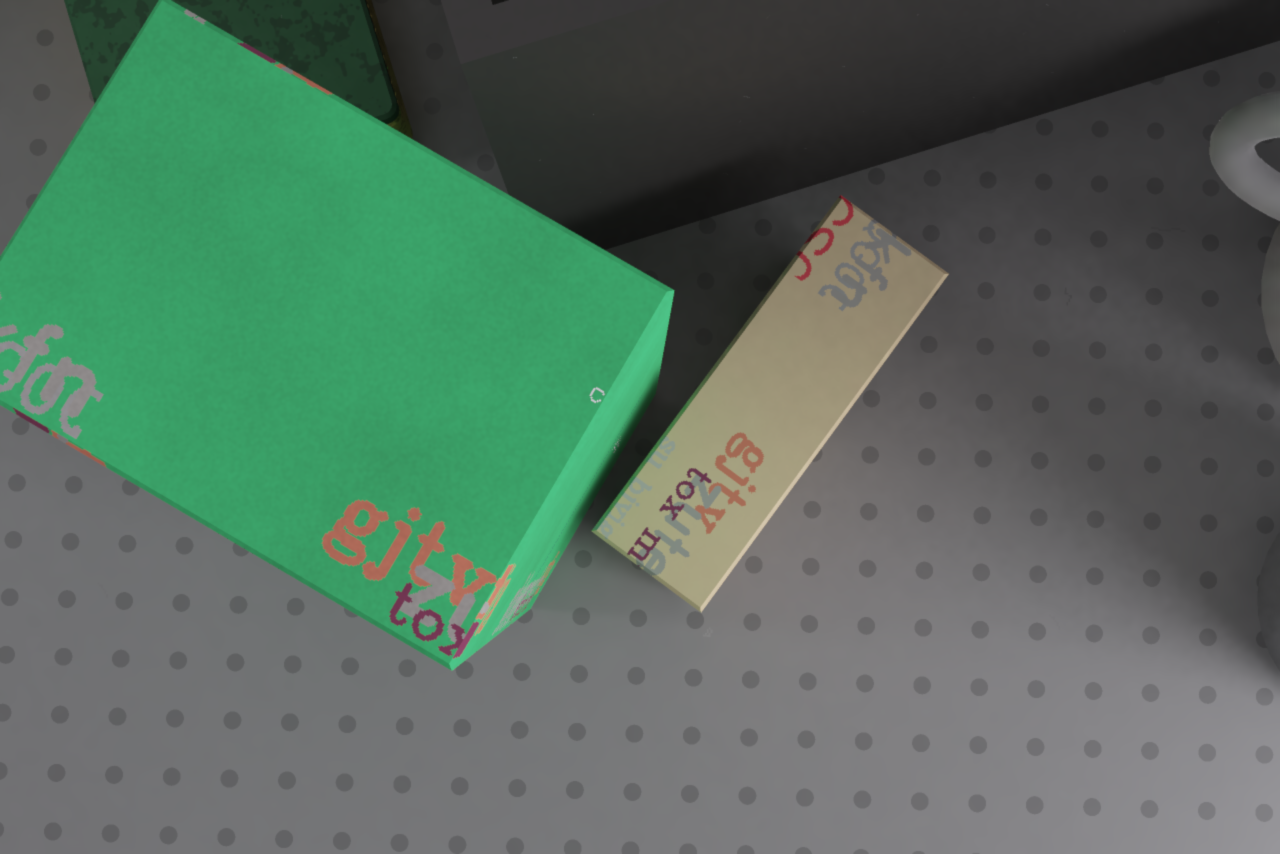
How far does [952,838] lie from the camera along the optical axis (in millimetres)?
372

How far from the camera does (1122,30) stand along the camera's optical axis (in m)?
0.319

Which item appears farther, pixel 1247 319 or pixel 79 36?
pixel 1247 319

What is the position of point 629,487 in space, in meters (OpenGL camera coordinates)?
(-0.002, -0.013, -0.308)

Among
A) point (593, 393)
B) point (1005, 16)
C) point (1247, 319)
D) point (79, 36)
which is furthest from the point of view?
point (1247, 319)

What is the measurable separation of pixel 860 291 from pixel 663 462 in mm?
55

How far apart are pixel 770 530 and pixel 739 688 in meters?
0.041

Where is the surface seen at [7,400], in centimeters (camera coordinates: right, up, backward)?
(-9.2, 0.4, -21.2)

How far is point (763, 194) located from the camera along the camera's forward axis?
375 millimetres

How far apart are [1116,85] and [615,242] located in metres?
0.135

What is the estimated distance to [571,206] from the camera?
1.054ft

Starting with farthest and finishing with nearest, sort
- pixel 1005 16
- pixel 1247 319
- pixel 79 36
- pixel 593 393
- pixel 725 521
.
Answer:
pixel 1247 319 > pixel 79 36 > pixel 725 521 > pixel 1005 16 > pixel 593 393

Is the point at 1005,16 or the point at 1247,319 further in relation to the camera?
the point at 1247,319

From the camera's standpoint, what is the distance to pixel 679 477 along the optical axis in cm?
30.8

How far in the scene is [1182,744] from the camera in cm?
37.4

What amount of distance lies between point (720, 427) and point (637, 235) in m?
0.085

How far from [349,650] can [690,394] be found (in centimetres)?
10.9

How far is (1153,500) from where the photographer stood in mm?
379

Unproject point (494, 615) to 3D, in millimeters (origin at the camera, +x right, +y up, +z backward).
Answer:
(-23, -30, -236)

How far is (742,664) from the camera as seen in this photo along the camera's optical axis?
375 mm

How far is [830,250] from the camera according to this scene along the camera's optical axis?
312 mm

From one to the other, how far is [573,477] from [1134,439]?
0.661ft

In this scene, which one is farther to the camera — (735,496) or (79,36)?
(79,36)
